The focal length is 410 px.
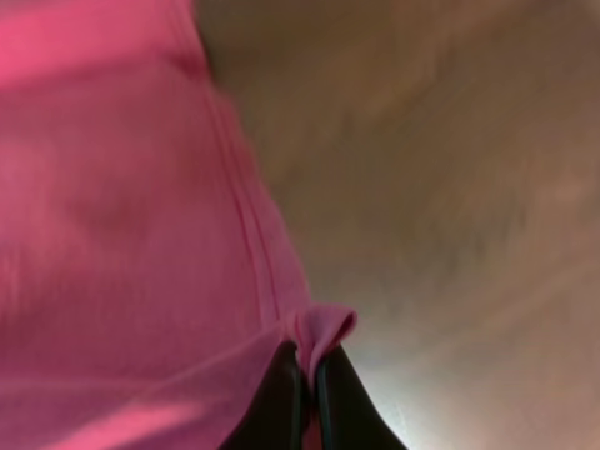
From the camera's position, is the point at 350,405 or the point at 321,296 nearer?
the point at 350,405

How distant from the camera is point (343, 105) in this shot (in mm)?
378

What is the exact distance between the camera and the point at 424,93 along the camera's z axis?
0.381 m

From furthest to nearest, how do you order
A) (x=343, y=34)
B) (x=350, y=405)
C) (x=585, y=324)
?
(x=585, y=324), (x=343, y=34), (x=350, y=405)

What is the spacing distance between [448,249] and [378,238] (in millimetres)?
70

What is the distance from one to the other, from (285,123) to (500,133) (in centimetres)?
20.8

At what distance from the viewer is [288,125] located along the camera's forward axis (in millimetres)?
376

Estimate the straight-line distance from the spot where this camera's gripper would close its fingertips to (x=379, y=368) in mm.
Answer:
325

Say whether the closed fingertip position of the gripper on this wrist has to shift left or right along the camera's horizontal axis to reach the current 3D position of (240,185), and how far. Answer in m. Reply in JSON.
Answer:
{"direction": "left", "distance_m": 0.055}

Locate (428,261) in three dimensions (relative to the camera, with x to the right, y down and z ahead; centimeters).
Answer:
(12.4, 3.6, 39.0)

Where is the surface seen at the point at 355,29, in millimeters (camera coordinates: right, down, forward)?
(52, -182, 375)

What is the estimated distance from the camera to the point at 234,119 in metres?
0.371

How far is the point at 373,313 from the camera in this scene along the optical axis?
39.0cm

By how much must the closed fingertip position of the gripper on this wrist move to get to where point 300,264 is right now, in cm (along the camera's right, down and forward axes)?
(-0.1, 0.3, 28.8)

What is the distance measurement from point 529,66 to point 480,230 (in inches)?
6.50

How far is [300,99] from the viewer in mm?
375

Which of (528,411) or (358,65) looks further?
(528,411)

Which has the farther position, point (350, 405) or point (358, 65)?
point (358, 65)

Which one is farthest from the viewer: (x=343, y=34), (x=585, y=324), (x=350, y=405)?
(x=585, y=324)

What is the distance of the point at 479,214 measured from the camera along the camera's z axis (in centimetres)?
39.0

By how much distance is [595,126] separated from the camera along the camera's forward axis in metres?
0.391

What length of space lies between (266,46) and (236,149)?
9.9cm

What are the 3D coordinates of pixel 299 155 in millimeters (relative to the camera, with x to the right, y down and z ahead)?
(0, -65, 378)

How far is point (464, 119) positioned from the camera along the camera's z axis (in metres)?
0.384

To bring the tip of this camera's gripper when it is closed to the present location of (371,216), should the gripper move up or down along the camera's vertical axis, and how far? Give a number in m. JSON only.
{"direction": "up", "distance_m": 0.042}

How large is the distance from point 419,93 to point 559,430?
369mm

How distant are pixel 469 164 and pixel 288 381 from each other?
0.366 m
